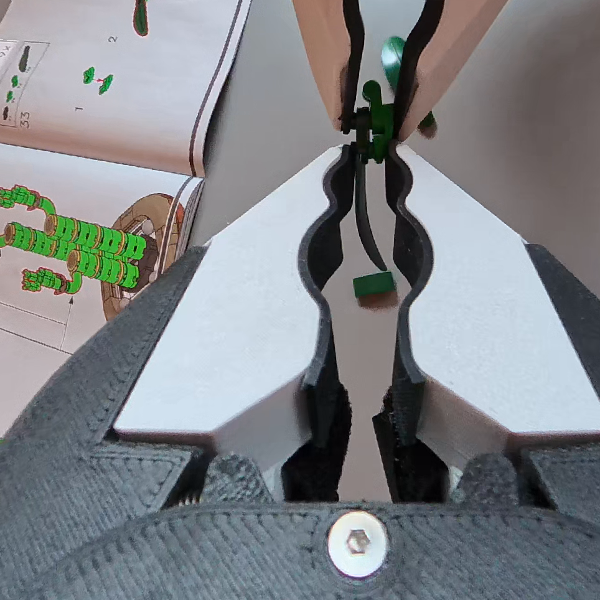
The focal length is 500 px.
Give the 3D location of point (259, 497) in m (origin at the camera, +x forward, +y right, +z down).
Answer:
(0.065, -0.004, 0.021)

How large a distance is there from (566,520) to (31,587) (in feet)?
0.173

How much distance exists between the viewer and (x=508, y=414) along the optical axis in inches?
2.65

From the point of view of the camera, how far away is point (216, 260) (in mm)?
96

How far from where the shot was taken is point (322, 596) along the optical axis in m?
0.054

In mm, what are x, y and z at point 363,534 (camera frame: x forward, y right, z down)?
(58, 7, 23)

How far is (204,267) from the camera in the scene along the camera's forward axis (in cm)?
9.5

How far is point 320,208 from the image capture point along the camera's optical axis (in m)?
0.105

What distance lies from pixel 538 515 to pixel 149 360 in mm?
55

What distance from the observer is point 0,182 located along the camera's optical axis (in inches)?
11.53

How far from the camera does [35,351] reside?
0.287 meters

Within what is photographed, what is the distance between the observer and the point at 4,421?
0.294 metres

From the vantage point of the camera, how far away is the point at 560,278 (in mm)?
83

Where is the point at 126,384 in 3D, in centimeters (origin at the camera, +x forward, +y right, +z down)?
(7.9, -2.3, 1.0)
